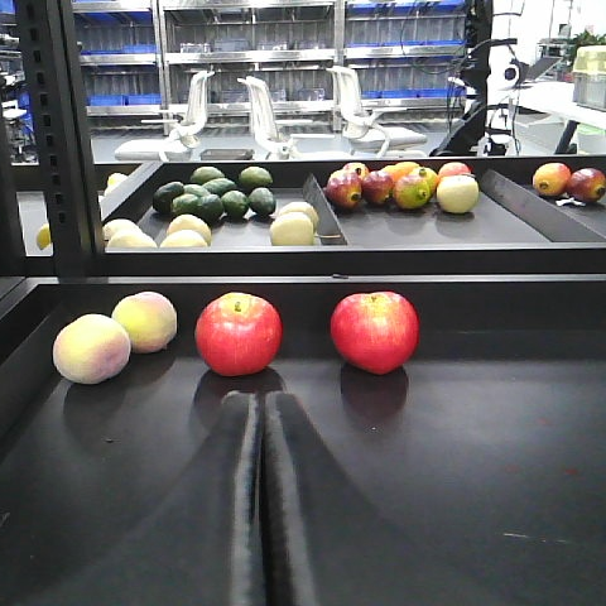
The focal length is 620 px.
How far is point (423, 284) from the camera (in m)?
0.783
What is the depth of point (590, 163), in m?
1.475
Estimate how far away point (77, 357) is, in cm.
66.6
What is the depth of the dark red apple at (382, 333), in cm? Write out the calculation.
True size ≈ 9.6 cm
Opposite edges: (331, 333), (418, 333)
Size in pixels = 418 - 331 = 87 px
Depth = focal length * true size / size in pixels = 620 * 9.6 / 87 = 68.4 cm
